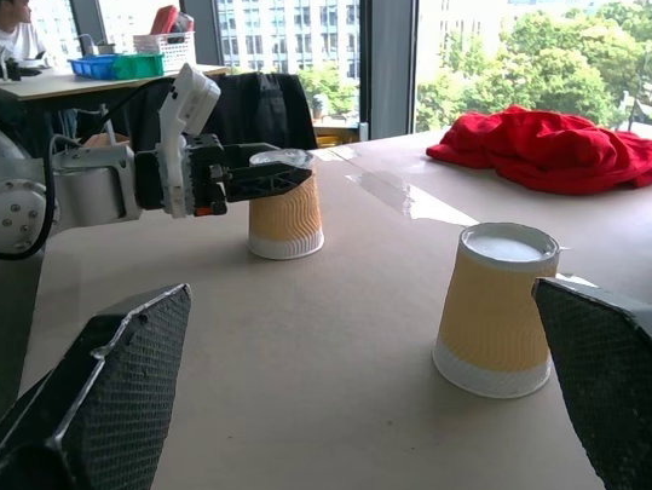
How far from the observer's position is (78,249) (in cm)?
46.6

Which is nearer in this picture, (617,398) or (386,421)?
(617,398)

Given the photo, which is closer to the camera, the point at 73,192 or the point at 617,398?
the point at 617,398

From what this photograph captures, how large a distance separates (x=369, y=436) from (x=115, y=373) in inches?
8.16

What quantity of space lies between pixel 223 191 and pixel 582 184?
401 millimetres

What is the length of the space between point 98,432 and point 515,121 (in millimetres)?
620

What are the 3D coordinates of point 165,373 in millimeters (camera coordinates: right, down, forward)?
(-29, 23, 85)

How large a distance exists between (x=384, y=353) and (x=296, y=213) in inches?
6.21

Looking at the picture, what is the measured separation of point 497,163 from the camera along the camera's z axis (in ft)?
2.012

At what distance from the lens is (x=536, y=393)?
0.269 metres

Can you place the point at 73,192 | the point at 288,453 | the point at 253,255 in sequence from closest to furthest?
the point at 288,453
the point at 73,192
the point at 253,255

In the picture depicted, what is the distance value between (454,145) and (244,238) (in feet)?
1.172

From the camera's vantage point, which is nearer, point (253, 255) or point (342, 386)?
point (342, 386)

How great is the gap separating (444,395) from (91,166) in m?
0.293

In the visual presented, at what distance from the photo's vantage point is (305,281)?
15.60 inches

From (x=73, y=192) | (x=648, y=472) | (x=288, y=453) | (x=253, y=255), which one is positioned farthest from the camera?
(x=253, y=255)

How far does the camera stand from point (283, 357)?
31.3cm

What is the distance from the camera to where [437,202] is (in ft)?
1.775

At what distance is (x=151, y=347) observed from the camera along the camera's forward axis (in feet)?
0.263

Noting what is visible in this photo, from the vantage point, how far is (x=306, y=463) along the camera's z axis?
0.776ft

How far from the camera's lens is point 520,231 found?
0.915 feet

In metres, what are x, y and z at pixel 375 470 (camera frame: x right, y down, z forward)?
(0.024, 0.109, 0.232)

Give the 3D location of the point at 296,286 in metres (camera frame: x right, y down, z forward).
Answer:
(-0.024, 0.034, 0.391)
